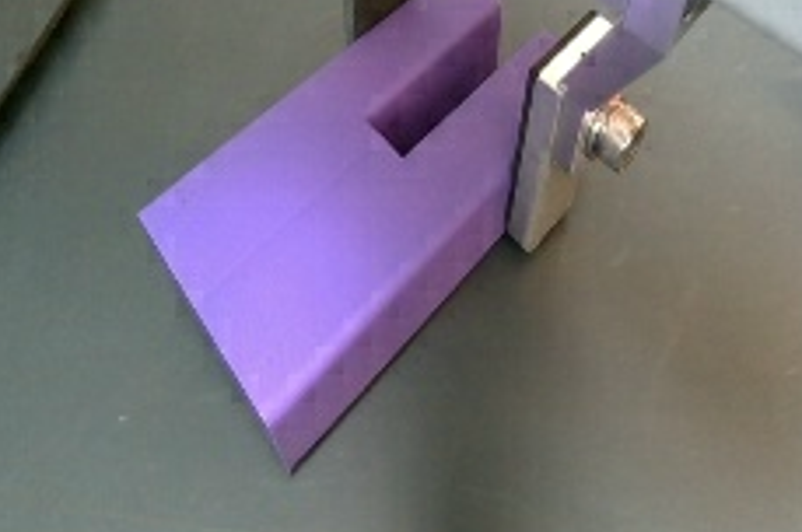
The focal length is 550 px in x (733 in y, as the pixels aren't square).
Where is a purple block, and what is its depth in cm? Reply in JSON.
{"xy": [327, 232], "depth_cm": 12.7}
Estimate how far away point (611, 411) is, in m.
0.119
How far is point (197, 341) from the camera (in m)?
0.131
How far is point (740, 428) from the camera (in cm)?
11.6
